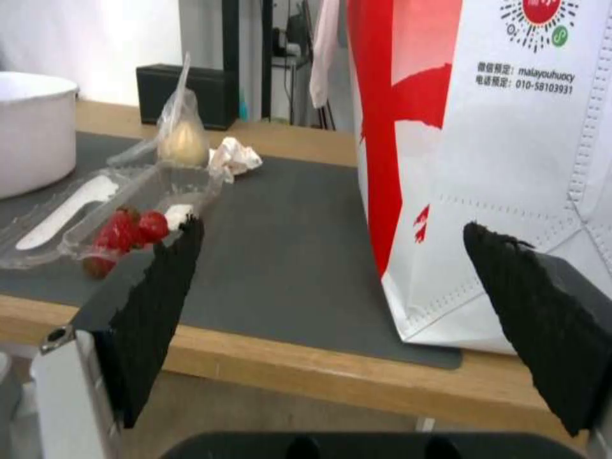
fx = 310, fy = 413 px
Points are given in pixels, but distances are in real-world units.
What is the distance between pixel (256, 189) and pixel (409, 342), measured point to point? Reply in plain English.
0.300 m
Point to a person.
This image doesn't seem to have a person in it.
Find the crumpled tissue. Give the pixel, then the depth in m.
(234, 157), 0.499 m
